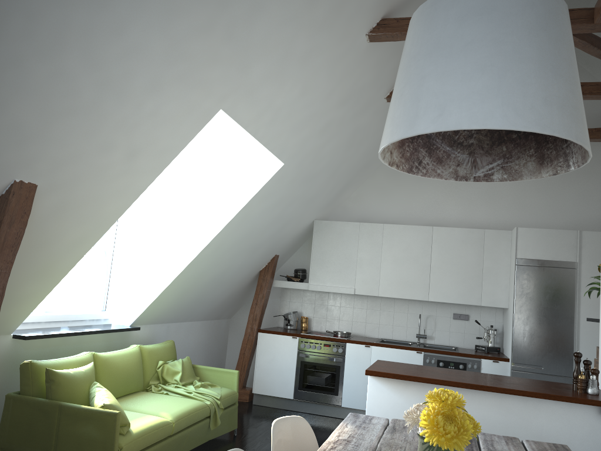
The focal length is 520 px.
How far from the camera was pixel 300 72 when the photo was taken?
3.84 m

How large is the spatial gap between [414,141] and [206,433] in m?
3.43

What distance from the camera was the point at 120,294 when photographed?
5087 mm

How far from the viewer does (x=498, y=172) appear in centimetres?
211

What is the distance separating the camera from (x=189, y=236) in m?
4.98

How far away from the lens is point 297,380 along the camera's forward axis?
624cm

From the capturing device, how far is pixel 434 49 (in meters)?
1.66

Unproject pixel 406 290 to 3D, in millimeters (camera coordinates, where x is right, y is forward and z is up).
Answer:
(1288, 6329, -796)

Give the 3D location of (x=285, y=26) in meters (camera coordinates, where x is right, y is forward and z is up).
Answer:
(-0.09, 3.30, 1.26)

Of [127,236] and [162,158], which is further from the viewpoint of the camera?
[127,236]

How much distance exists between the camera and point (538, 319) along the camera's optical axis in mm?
5612

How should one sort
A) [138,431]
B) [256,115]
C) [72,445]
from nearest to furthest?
1. [72,445]
2. [138,431]
3. [256,115]

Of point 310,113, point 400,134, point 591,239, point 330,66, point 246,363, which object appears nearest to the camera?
point 400,134

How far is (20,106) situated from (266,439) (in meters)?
3.82

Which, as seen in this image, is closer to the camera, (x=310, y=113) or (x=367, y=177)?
(x=310, y=113)

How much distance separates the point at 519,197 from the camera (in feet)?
21.6

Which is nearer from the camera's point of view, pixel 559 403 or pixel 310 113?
pixel 559 403

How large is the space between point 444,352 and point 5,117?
496 centimetres

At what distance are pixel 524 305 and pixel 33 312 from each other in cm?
481

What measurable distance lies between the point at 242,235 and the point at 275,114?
1706 mm

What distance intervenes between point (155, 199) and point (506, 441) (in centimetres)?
377

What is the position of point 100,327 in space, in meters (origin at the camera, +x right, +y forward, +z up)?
(-1.79, 4.64, -0.91)

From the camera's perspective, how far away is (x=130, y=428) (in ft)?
11.2
